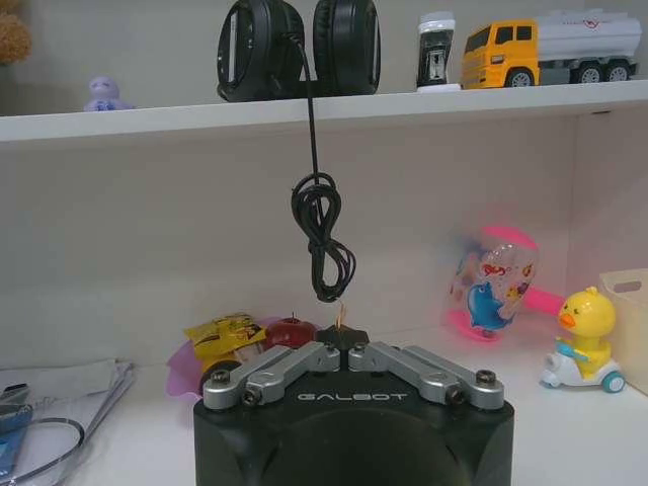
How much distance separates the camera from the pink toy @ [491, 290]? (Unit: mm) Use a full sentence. The range from the camera to the pink toy @ [491, 290] is 562 mm.
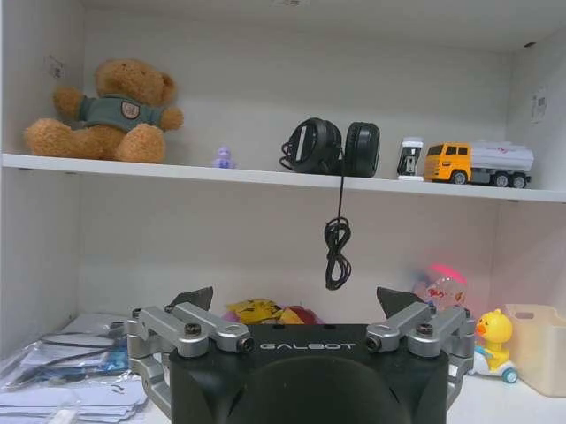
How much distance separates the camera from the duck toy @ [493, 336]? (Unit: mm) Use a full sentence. The range from the camera to the duck toy @ [493, 336] is 615 mm.
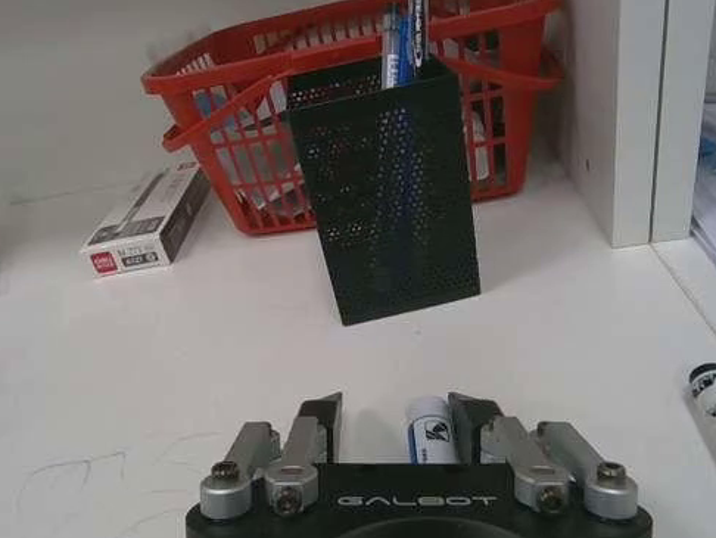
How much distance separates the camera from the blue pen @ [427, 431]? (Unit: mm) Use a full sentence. The range from the camera to the blue pen @ [427, 431] is 202 mm.
